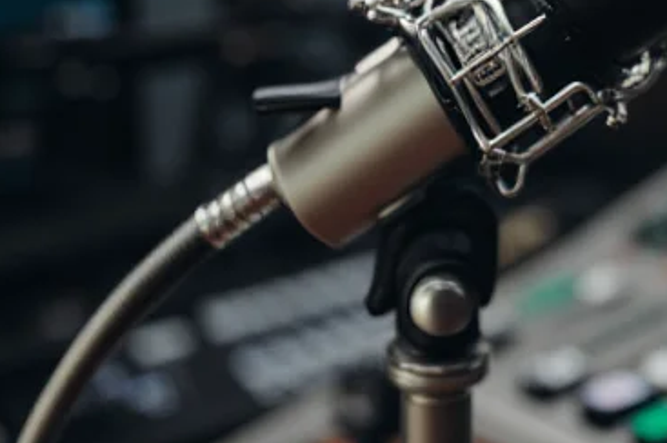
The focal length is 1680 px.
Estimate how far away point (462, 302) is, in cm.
47.7
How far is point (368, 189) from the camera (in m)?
0.468
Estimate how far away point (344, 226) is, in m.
0.475
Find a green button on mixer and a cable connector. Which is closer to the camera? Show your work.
Green button on mixer: pixel (666, 425), depth: about 57.4 cm
Cable connector: pixel (237, 207), depth: about 47.8 cm
Compare the depths: 47.8 < 57.4
Closer: cable connector
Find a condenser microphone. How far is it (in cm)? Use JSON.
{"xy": [551, 15], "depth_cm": 44.7}
